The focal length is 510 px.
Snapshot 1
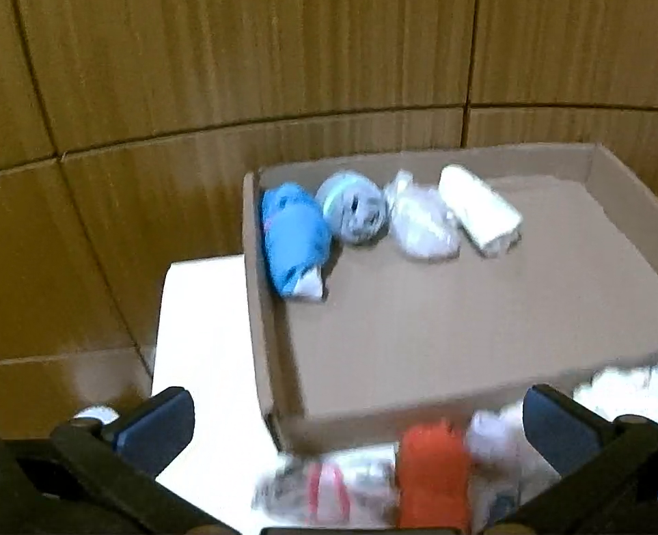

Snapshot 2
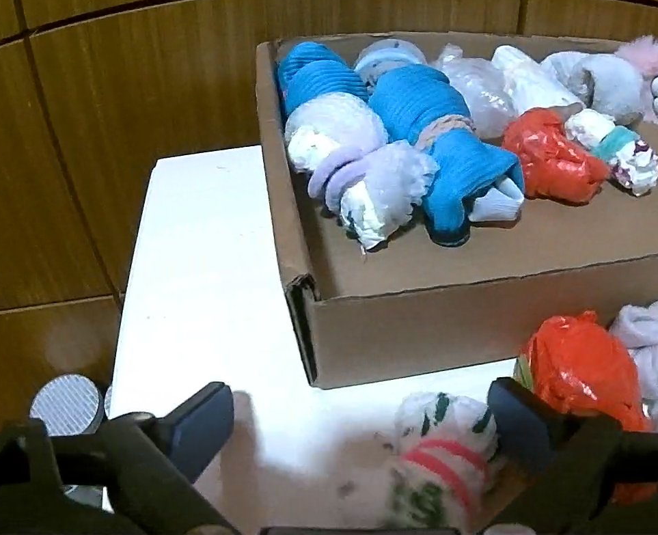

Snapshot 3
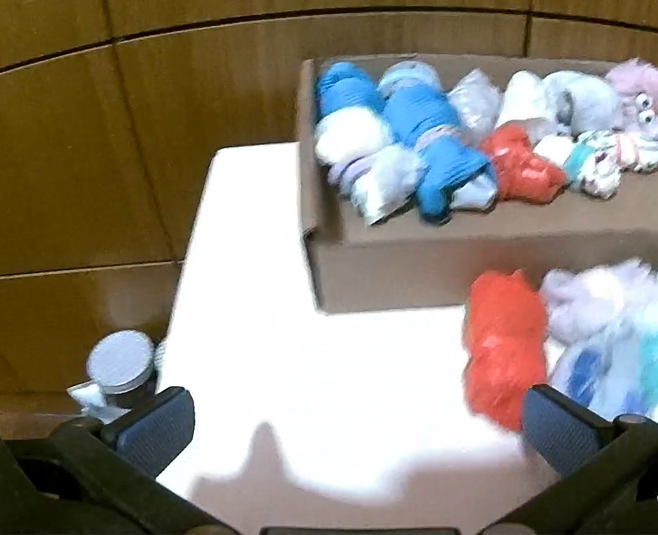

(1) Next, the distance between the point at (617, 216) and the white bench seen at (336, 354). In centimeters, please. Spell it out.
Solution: Nineteen centimetres.
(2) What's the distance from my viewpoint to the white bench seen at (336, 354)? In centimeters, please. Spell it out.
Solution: Twenty-two centimetres.
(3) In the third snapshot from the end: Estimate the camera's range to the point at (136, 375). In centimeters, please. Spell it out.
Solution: Fifty-five centimetres.
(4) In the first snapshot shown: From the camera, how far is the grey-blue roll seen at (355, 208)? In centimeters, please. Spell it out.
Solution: Thirty-six centimetres.
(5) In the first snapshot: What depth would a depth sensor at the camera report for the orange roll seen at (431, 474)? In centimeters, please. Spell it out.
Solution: Twenty-one centimetres.
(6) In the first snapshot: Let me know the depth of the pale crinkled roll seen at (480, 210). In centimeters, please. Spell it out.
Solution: Thirty-five centimetres.
